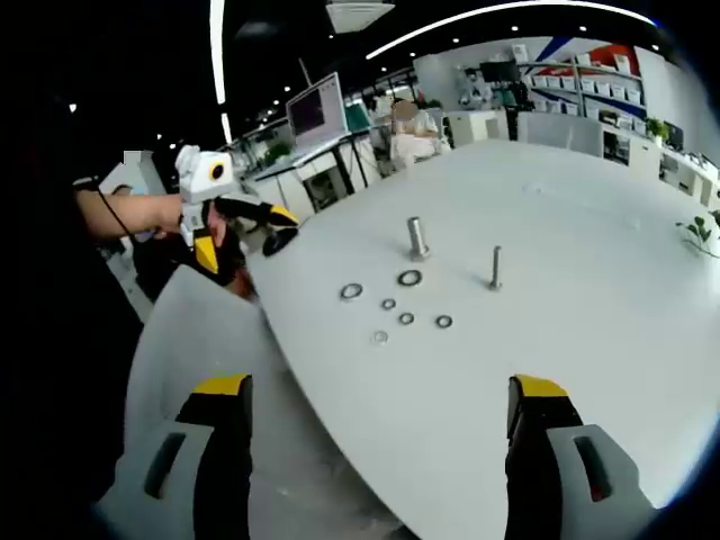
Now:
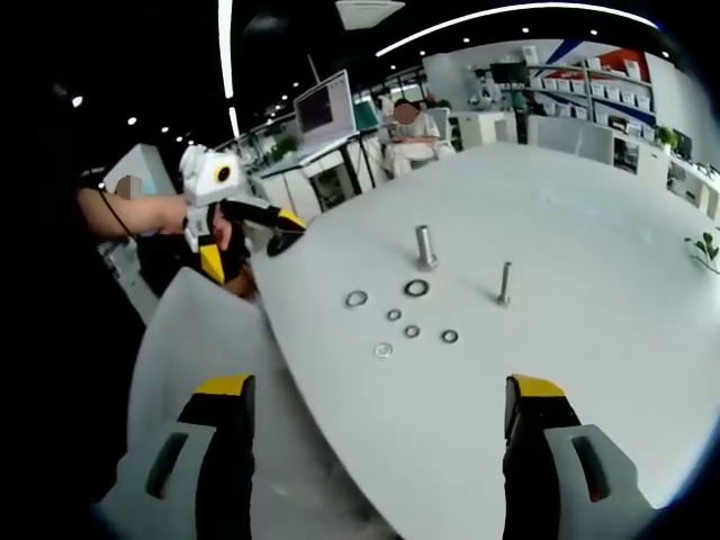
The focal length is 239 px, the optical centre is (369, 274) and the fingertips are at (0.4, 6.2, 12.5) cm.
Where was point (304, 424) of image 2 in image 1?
[306, 421]
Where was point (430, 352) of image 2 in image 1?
[425, 339]
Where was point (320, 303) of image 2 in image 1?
[315, 297]
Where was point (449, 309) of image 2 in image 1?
[442, 297]
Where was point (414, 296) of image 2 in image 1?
[407, 285]
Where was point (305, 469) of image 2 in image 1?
[308, 468]
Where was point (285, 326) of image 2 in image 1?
[282, 322]
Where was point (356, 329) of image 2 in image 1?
[351, 320]
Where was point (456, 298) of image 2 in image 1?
[449, 286]
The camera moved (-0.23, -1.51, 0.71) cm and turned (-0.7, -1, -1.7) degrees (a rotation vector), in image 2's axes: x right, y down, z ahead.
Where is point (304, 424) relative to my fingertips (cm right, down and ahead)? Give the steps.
Match in image 1: (306, 421)
Lens distortion: too large to triangulate
Depth ~ 20.9 cm
Right of the camera ~ -6.8 cm
Down from the camera ~ 15.7 cm
Offset = (right, down, depth) - fingertips = (-6.8, 15.7, 20.9) - (0.4, 6.2, 12.5) = (-7.2, 9.5, 8.4) cm
Is that point where the fingertips would close? no
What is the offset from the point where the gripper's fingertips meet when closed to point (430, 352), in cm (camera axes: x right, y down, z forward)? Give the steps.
Match in image 1: (425, 339)
Lens distortion: too large to triangulate
Depth ~ 24.1 cm
Right of the camera ~ 6.6 cm
Down from the camera ~ 8.3 cm
Offset = (right, down, depth) - fingertips = (6.6, 8.3, 24.1) - (0.4, 6.2, 12.5) = (6.2, 2.1, 11.6) cm
Is that point where the fingertips would close? no
